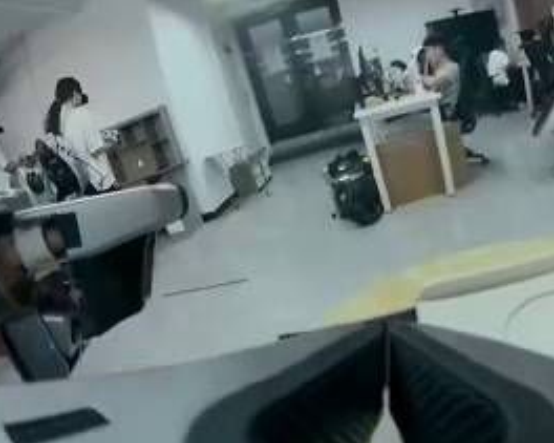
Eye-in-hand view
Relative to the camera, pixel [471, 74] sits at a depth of 211.6 centimetres.
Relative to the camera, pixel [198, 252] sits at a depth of 310.1 centimetres.
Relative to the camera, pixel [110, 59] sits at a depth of 342.7 centimetres.
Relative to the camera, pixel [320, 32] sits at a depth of 443.2 centimetres.
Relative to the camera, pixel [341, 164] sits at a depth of 251.6 centimetres.
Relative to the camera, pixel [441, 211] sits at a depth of 204.3 centimetres.
